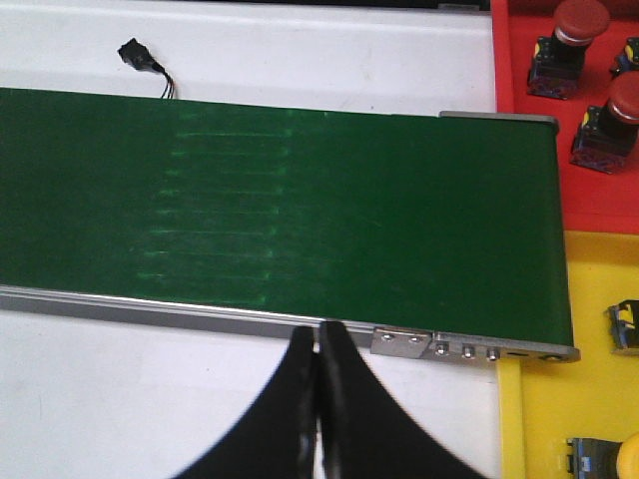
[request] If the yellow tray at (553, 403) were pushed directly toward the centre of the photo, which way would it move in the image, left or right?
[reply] left
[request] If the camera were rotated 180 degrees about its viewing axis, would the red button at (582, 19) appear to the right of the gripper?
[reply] no
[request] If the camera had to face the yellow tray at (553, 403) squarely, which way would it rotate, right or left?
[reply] right
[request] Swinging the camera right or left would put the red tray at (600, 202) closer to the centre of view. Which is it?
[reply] right
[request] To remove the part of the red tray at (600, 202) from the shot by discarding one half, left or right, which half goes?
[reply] right
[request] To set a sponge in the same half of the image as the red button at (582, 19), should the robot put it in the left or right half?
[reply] right
